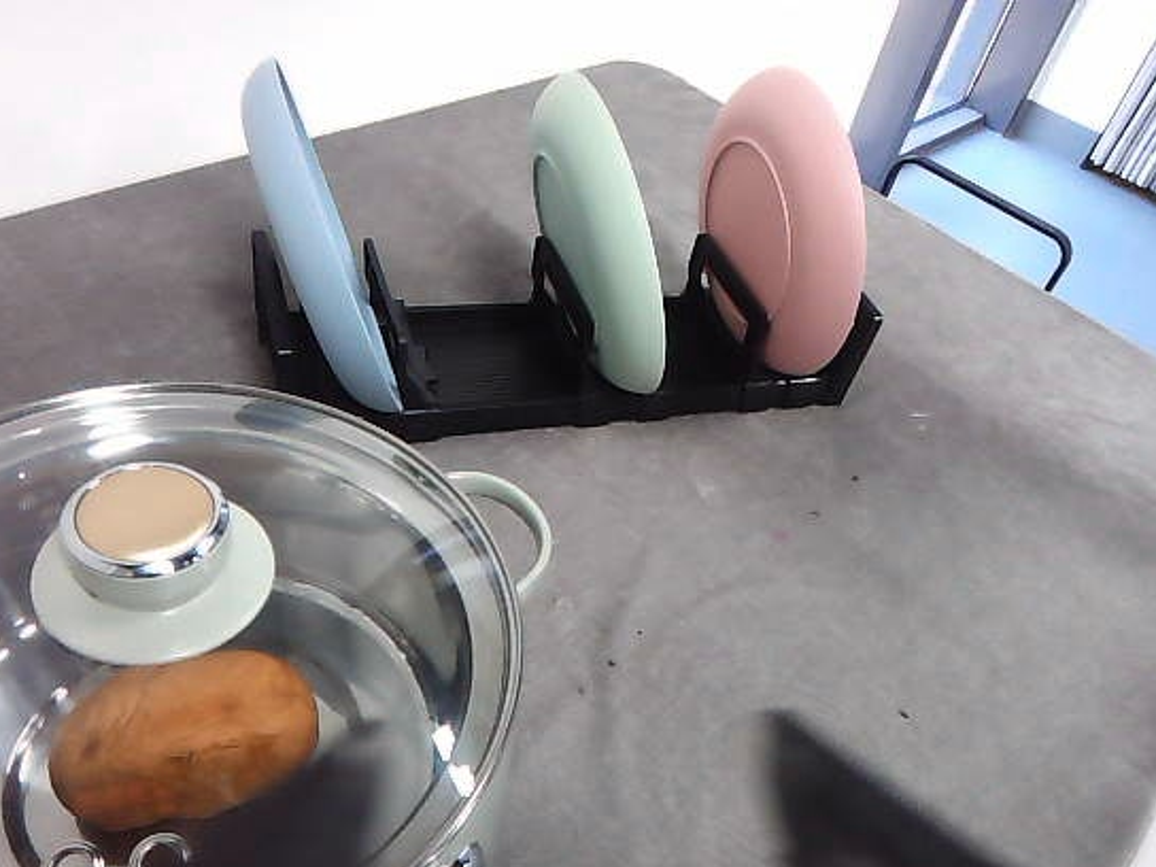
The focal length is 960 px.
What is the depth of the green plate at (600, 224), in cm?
57.4
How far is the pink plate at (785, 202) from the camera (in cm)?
62.3
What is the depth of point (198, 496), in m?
0.299
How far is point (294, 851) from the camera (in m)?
0.095
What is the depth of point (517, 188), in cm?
86.7
